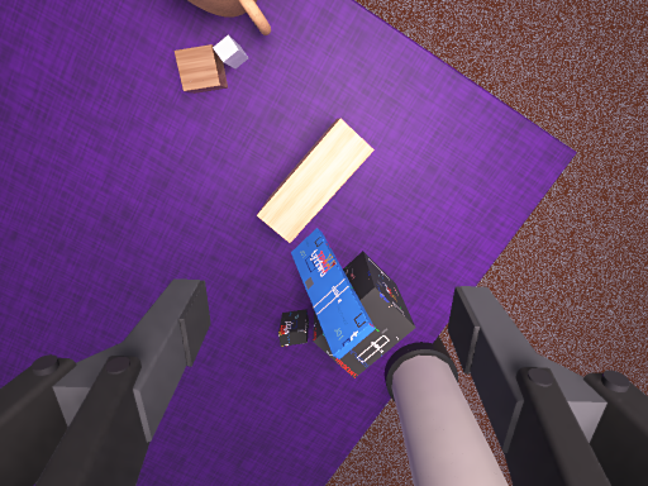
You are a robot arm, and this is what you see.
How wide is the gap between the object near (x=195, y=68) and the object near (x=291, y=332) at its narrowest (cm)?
26 cm.
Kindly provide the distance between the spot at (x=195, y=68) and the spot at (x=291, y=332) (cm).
28 cm.
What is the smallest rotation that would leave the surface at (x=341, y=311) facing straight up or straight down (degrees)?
66°.
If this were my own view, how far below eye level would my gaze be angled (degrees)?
73°.
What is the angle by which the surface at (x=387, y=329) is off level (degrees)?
0°.
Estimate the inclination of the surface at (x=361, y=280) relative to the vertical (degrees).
0°.
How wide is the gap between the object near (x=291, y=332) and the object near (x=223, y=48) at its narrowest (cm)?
28 cm.
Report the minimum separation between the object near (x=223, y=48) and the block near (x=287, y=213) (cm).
11 cm.
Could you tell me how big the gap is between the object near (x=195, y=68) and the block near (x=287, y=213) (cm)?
10 cm.
